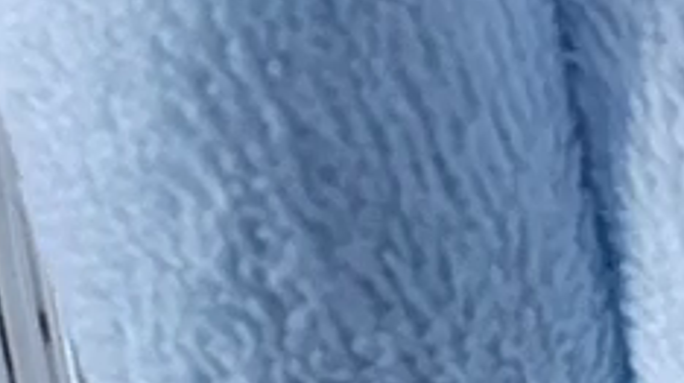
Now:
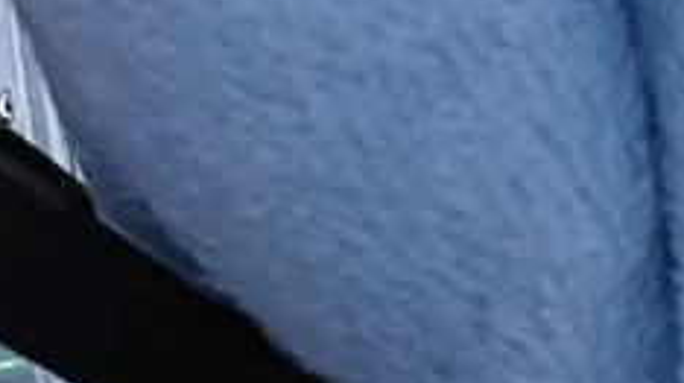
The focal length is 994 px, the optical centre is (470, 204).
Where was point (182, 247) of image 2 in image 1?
moved
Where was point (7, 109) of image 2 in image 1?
out of view
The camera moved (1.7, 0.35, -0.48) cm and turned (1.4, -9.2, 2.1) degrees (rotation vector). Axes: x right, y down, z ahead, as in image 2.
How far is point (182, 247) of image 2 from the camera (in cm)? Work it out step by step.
Same point in image 1: it moved, so can't triangulate
Depth ≈ 6.4 cm
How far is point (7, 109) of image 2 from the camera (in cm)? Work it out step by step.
Same point in image 1: out of view, so can't triangulate
Depth ≈ 26.3 cm
